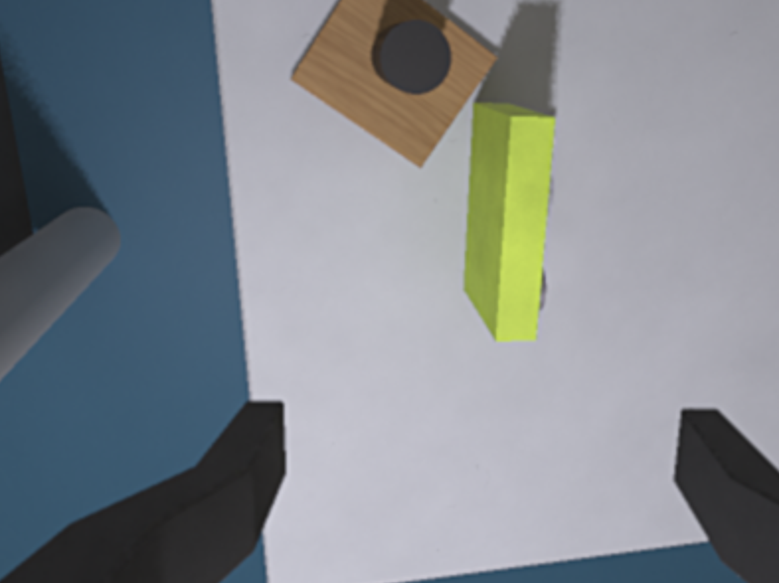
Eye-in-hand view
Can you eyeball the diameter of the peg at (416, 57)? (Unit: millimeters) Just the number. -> 33
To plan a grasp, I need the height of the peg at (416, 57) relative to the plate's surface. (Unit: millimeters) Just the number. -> 55
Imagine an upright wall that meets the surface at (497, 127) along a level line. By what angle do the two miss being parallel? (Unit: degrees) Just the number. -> 0
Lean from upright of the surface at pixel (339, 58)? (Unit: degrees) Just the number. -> 90
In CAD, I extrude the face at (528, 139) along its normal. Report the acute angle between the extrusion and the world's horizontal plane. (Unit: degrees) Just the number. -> 90
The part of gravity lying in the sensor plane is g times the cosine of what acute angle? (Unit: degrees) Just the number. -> 69
